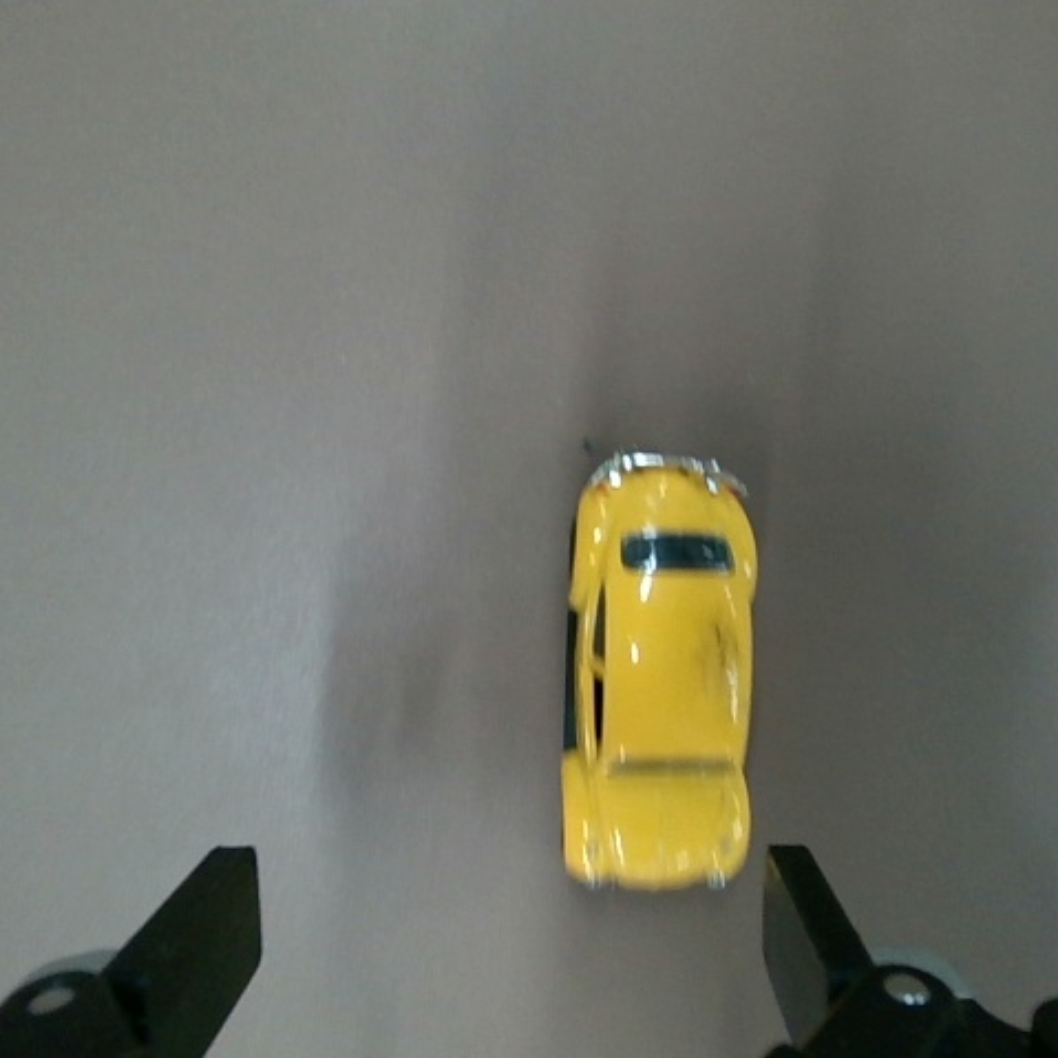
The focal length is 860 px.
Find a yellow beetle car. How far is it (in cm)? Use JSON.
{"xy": [657, 816], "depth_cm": 20.1}
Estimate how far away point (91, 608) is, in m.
0.220
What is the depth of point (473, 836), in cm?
23.1
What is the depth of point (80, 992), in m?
0.104
